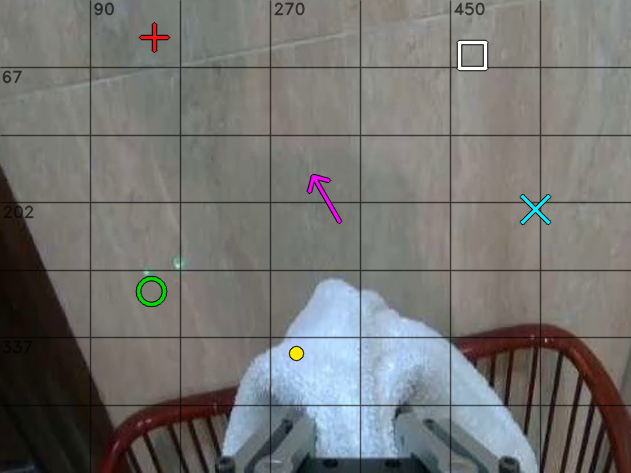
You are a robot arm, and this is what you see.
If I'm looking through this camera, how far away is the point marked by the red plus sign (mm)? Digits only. 266
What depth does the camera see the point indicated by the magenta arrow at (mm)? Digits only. 303
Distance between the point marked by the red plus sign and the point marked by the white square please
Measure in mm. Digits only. 200
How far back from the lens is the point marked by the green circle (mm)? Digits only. 332
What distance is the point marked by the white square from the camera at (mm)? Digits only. 276
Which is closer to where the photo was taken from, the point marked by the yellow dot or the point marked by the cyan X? point marked by the yellow dot
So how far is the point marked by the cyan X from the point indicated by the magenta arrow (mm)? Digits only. 172
